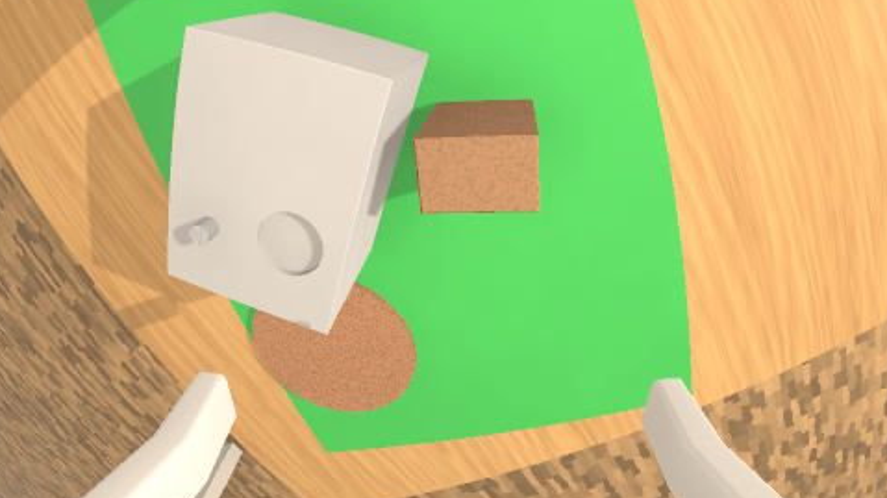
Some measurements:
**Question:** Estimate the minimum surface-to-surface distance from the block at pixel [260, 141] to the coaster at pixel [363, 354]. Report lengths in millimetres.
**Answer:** 22 mm

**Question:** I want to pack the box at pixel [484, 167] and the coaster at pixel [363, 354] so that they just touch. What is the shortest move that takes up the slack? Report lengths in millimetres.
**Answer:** 83 mm

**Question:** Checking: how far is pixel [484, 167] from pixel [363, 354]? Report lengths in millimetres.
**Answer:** 161 mm

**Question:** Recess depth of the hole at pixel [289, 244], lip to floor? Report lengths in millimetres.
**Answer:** 3 mm

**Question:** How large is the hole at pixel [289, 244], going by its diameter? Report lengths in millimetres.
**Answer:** 26 mm

